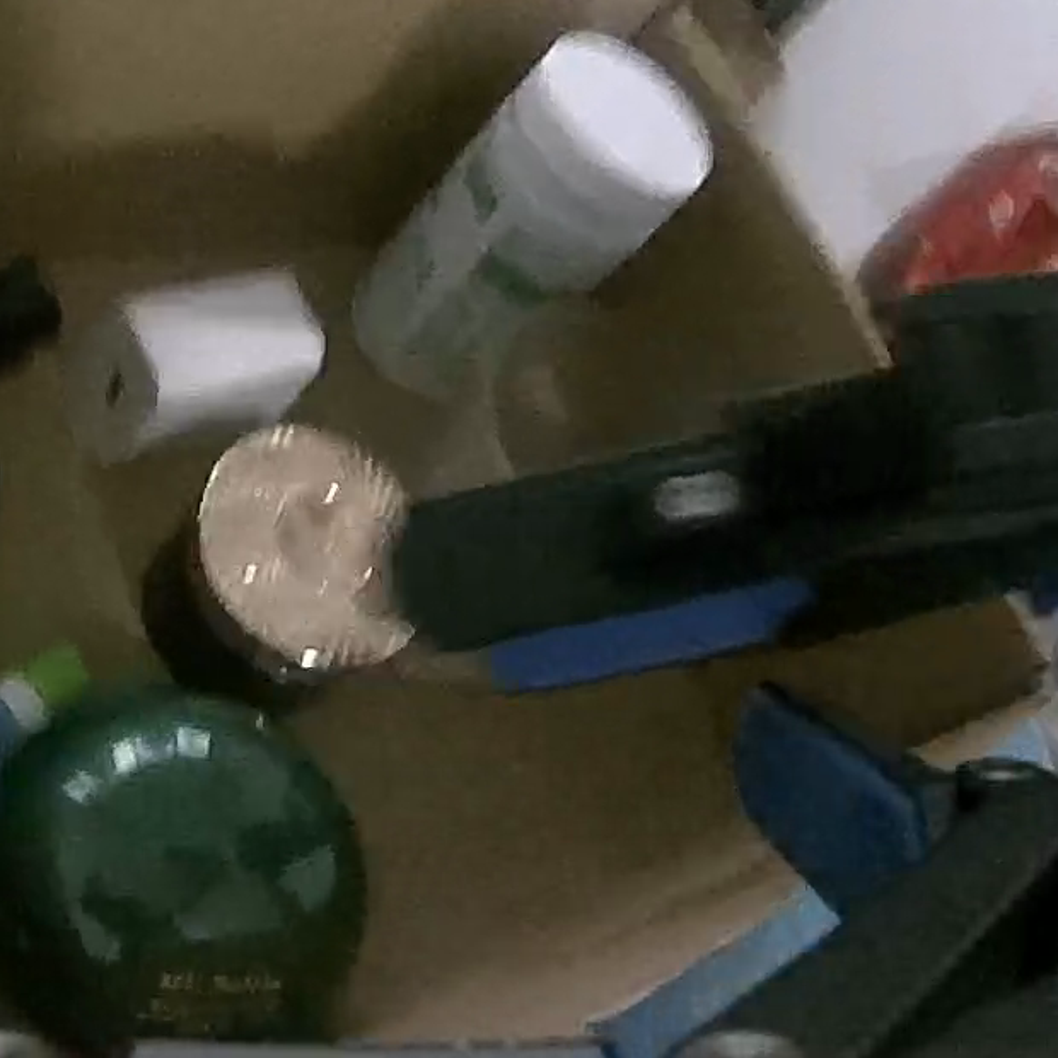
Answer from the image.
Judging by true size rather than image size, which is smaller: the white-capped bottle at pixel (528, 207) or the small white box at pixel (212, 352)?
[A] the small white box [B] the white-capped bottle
A
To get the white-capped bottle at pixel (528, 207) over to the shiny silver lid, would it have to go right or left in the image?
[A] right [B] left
B
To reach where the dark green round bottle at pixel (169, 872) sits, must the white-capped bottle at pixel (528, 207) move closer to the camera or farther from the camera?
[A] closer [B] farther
A
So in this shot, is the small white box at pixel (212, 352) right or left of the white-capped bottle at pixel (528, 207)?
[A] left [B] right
A
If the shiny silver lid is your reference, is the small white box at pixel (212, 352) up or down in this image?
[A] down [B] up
B
